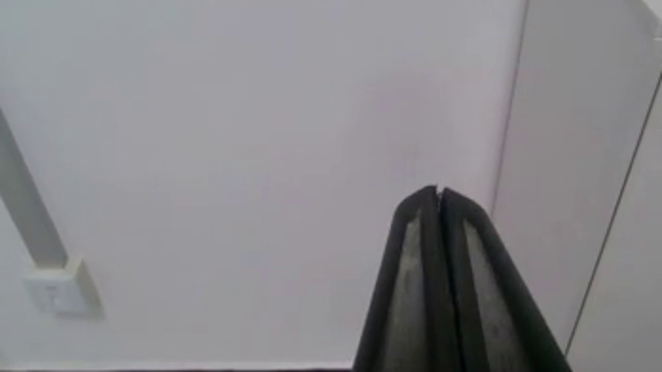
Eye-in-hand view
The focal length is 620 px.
further back: the spot at pixel (x=222, y=112) or the spot at pixel (x=598, y=35) = The spot at pixel (x=222, y=112).
nearest to cam (the spot at pixel (x=137, y=367)|the spot at pixel (x=129, y=259)) = The spot at pixel (x=129, y=259).
the spot at pixel (x=298, y=114) z-depth = 0.693 meters.
measured depth of the spot at pixel (x=139, y=304) = 0.902 meters.
